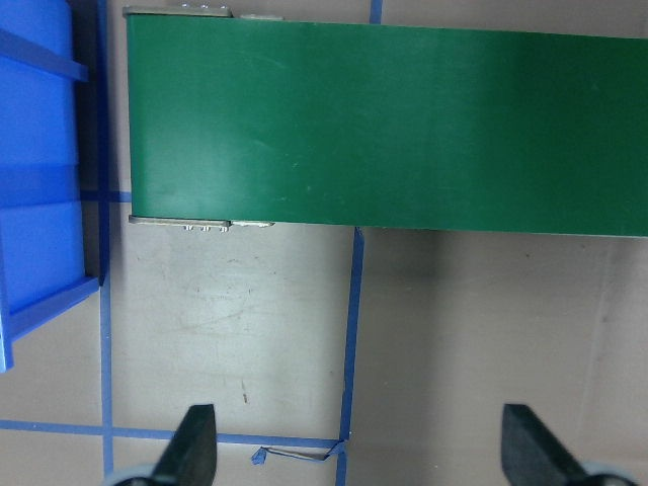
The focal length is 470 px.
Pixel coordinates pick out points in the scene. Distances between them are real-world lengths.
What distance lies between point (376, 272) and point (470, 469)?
0.231 m

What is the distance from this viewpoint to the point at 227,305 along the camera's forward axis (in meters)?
0.455

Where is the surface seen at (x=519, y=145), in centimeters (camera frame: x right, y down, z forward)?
(14.9, -7.7, 36.2)

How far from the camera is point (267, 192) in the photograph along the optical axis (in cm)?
36.7

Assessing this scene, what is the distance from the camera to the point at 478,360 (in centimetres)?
46.6

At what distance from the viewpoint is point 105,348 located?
46.2 centimetres

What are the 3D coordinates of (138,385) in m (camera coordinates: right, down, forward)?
(-0.188, 0.140, 0.469)

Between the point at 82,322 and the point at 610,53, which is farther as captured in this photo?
the point at 82,322

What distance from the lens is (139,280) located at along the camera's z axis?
17.75 inches

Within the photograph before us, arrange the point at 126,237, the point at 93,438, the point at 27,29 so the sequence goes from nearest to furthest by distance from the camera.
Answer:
1. the point at 27,29
2. the point at 126,237
3. the point at 93,438

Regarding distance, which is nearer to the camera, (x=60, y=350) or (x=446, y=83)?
(x=446, y=83)

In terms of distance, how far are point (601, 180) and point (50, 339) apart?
20.31 inches

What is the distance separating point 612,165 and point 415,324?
216mm

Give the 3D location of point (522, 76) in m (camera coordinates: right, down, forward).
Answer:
(0.148, -0.127, 0.354)

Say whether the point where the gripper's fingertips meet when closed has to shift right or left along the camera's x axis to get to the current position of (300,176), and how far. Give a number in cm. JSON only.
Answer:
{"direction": "left", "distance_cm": 3.3}

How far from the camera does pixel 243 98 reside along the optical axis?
0.356 m

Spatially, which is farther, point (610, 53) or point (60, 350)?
point (60, 350)

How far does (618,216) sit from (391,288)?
0.649 feet

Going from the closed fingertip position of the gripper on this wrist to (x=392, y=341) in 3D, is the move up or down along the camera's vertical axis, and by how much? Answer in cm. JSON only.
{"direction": "down", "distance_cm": 3.8}

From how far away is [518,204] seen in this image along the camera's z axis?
36.9cm

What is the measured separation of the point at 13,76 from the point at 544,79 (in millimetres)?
384

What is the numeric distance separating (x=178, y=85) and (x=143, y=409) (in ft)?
1.044

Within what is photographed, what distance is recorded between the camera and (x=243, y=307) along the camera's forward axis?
0.456 meters

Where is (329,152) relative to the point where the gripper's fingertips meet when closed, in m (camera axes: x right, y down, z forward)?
(-0.010, -0.129, 0.203)

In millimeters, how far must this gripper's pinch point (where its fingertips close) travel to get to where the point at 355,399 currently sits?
327

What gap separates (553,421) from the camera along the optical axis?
18.76 inches

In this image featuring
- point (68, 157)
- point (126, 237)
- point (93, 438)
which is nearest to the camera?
point (68, 157)
